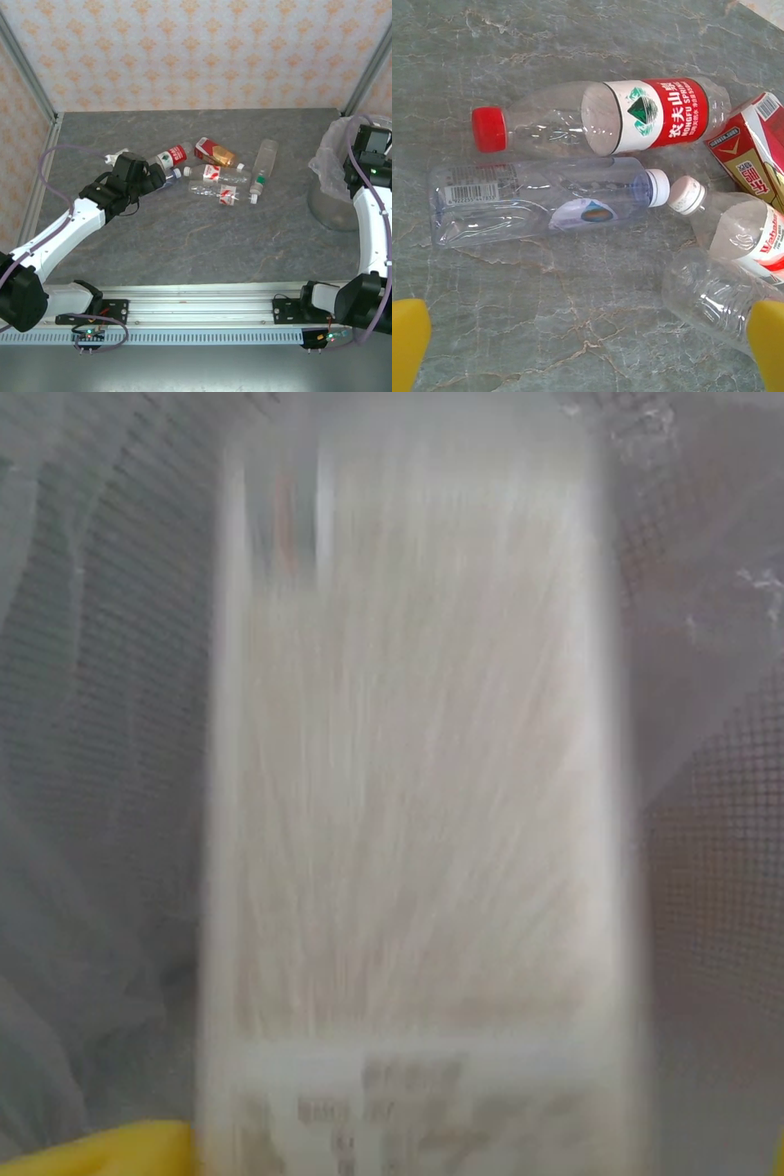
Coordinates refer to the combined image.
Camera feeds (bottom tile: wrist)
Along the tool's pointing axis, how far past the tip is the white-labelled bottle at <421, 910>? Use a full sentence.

In the pointing direction, the distance still to close between the jaws and the white-labelled bottle at <421, 910> is 0.8 cm.

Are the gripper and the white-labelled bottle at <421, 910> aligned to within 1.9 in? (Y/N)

Y.

